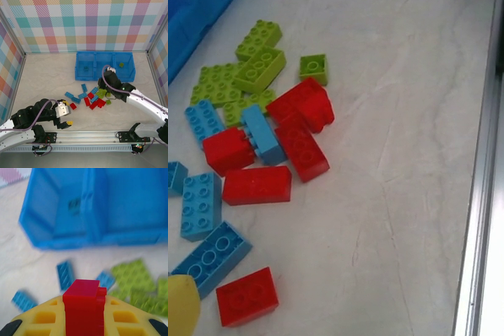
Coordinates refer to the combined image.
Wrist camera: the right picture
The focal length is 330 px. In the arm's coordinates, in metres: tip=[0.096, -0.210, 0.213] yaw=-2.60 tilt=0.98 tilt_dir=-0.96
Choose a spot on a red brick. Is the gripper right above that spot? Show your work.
Red brick: at (247, 295)
Spot straight below the gripper: (389, 333)
Error right in the image ≈ -0.114 m
Error up in the image ≈ 0.028 m
Image right, in the arm's axes = (cos(yaw), sin(yaw)) = (cos(-2.60), sin(-2.60)) = (-0.857, -0.516)
Image up, in the arm's axes = (-sin(yaw), cos(yaw)) = (0.516, -0.857)
Move = error right × image right + error up × image up = -0.114 × (-0.857, -0.516) + 0.028 × (0.516, -0.857) = (0.112, 0.035) m
Goal = tip + move = (0.096, -0.210) + (0.112, 0.035) = (0.208, -0.175) m
Length of the move = √(0.112² + 0.035²) = 0.117 m
Lined up (within 0.02 m)? 0.117 ≥ 0.02, so no
